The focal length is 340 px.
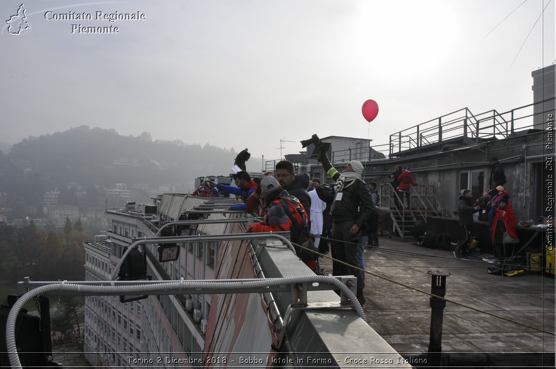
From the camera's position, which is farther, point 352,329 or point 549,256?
point 549,256

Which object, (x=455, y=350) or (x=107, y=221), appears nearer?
(x=455, y=350)

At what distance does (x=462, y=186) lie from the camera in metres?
15.3

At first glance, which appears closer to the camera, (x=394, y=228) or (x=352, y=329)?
(x=352, y=329)

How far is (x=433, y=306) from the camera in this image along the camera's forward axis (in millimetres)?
3703

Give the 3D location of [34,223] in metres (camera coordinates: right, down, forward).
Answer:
(-39.44, 6.31, 55.16)

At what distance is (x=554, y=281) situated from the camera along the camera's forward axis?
7395 millimetres

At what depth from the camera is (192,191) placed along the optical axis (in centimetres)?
5928

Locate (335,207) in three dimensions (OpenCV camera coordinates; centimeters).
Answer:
(94, 38, 558)

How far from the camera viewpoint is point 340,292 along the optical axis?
1.84m

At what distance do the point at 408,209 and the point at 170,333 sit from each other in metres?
11.7

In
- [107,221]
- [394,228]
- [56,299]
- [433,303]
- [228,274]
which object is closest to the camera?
[56,299]

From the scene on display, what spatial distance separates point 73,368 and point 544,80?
16999 millimetres

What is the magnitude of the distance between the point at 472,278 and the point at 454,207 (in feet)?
29.2

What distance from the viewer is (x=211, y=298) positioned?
21.9ft

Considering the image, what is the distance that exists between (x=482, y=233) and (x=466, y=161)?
510 cm

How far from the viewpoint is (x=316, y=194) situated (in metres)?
8.52

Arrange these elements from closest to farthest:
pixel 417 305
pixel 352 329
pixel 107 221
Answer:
pixel 352 329 → pixel 417 305 → pixel 107 221

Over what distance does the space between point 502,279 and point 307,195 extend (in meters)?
5.38

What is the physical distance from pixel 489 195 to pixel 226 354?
10698 mm

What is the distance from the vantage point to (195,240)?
3.53 metres

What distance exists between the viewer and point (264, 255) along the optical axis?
295cm

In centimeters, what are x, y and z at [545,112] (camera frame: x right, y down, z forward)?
(972, -260, 1238)
